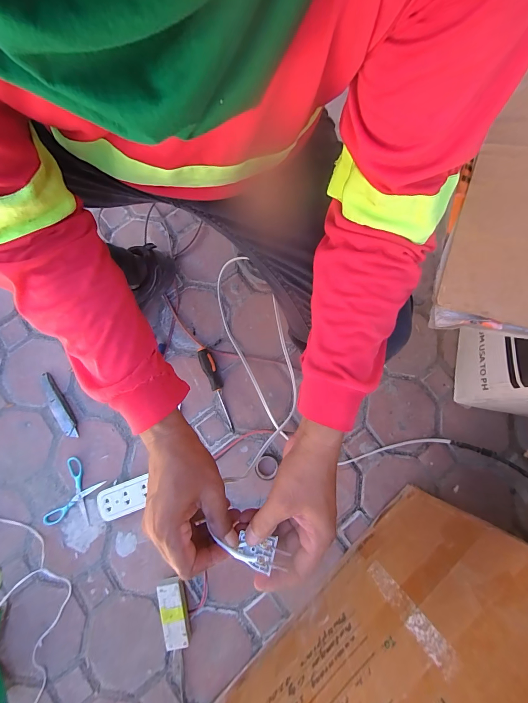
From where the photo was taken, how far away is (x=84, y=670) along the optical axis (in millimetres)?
566

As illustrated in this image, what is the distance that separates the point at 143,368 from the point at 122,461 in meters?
0.45

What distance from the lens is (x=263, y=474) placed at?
62.2cm

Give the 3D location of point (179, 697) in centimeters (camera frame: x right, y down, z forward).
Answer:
(-15.4, 63.0, 55.6)

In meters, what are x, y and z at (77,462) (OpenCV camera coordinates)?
(-0.392, 0.233, 0.642)

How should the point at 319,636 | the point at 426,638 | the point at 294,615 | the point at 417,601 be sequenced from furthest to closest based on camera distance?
1. the point at 294,615
2. the point at 319,636
3. the point at 417,601
4. the point at 426,638

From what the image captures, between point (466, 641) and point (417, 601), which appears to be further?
point (417, 601)

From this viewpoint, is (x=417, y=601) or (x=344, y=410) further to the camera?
(x=417, y=601)

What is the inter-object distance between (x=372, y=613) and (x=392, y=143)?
21.74 inches

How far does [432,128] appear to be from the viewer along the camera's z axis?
191mm

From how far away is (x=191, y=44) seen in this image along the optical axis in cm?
12.7

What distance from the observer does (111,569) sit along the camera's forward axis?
60.5 cm

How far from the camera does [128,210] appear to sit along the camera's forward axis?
2.473 ft

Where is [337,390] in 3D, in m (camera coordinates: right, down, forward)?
(0.068, 0.036, 0.282)

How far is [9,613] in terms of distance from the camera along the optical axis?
59.0cm

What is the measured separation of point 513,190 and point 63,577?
2.980 feet

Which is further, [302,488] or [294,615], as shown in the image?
[294,615]

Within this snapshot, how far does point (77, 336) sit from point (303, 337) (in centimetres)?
26.2

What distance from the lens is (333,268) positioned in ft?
1.01

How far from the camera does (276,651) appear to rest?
0.52 m

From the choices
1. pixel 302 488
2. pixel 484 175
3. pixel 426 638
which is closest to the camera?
pixel 302 488

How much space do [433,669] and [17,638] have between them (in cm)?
72.4

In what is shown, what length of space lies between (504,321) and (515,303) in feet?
0.06
